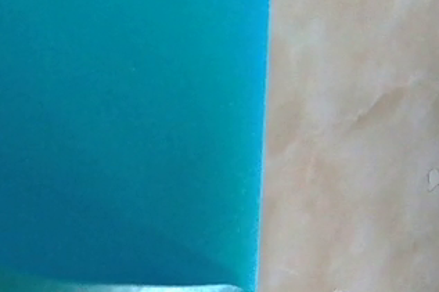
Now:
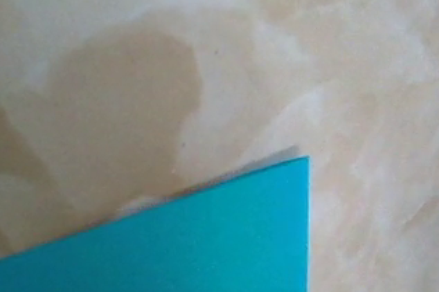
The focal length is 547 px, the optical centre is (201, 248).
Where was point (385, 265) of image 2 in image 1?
[330, 173]
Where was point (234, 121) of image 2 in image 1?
out of view
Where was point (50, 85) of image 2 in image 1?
out of view
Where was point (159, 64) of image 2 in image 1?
out of view
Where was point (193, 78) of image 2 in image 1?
out of view
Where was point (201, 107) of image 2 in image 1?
out of view
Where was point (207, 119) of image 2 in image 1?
out of view
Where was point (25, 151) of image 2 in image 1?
out of view
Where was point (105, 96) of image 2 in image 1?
out of view
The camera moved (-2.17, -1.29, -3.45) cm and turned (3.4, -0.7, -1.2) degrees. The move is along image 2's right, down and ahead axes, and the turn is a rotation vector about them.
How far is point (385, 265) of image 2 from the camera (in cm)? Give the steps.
Match in image 1: (330, 173)
Lens distortion: small
With the camera's turn undone = (330, 173) rotated by (-3.4, 0.7, 1.2) degrees = (337, 208)
Parallax in y = 208 − 265 = -57 px
Pixels from centre = 208 − 248 = -40 px
Depth = (focal length × move down − pixels from centre × move ahead) ÷ parallax = (547 × (-1.29) − (-40) × (-3.45)) ÷ (-57) = (-705.63 − 138) ÷ (-57) = -843.63 ÷ (-57) = 14.8 cm
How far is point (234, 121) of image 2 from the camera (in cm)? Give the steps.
Match in image 1: out of view, so can't triangulate
Depth by eye ≈ 9.0 cm
